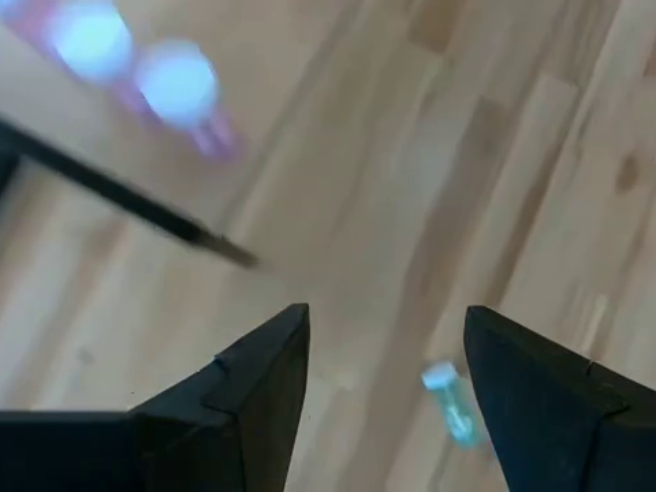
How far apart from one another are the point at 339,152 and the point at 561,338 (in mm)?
252

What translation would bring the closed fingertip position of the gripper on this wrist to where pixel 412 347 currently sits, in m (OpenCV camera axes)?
(0.055, 0.066, 0.262)

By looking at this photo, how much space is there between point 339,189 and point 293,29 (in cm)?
14.6

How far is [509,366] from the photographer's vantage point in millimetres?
82

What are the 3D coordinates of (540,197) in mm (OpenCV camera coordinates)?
(189, -43, 381)

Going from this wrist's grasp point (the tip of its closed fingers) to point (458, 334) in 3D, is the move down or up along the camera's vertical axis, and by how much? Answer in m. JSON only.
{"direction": "down", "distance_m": 0.055}

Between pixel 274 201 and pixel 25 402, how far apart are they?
25.3 cm

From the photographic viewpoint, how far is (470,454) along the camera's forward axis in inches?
14.35

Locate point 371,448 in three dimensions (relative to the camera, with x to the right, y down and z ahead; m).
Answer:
(0.036, 0.169, 0.364)

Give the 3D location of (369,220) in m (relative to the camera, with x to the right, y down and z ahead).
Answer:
(0.036, -0.022, 0.378)

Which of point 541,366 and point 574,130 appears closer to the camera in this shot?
point 541,366

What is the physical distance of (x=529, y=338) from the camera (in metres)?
0.084

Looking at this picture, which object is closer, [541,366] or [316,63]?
[541,366]

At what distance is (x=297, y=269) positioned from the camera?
14.70 inches

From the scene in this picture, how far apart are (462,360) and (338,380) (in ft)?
0.352

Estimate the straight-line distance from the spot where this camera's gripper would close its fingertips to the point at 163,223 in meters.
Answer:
0.126

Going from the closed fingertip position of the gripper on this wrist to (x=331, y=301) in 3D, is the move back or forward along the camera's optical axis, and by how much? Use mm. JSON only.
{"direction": "forward", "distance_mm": 264}

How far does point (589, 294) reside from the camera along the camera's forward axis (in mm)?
376

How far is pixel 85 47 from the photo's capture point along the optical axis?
0.542ft

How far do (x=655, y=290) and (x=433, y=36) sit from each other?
30.3 cm

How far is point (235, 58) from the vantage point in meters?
0.385

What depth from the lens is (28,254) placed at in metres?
0.369

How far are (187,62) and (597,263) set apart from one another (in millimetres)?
370

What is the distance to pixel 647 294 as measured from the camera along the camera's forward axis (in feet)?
1.235
